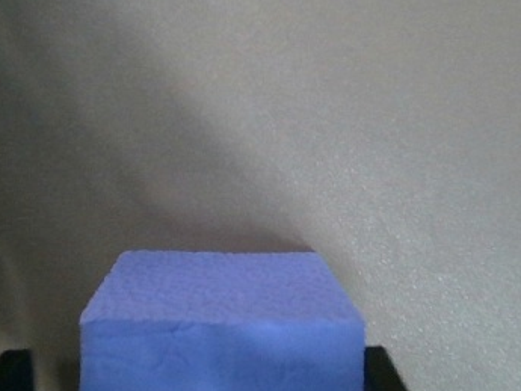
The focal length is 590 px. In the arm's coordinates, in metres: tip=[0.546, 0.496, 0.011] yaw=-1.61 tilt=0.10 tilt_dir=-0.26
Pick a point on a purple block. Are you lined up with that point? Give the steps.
Purple block: pixel (219, 387)
Going straight down, the gripper lands at: (196, 358)
Offset right in the picture ≈ 0.007 m
Offset up in the picture ≈ 0.012 m, ignoring height (the point only appears below the landing spot because of the viewpoint)
Picture right, in the arm's axes = (cos(yaw), sin(yaw)) = (cos(-1.61), sin(-1.61)) = (-0.039, -0.999)
Picture up, in the arm's axes = (-sin(yaw), cos(yaw)) = (0.999, -0.039)
Move = offset right · picture right + offset up · picture up = 0.007 · (-0.039, -0.999) + 0.012 · (0.999, -0.039) = (0.012, -0.007) m
New position = tip + move = (0.546, 0.496) + (0.012, -0.007) = (0.558, 0.489) m
Distance to move = √(0.012² + (-0.007)²) = 0.014 m
Lined up (within 0.02 m)? 0.014 < 0.02, so yes
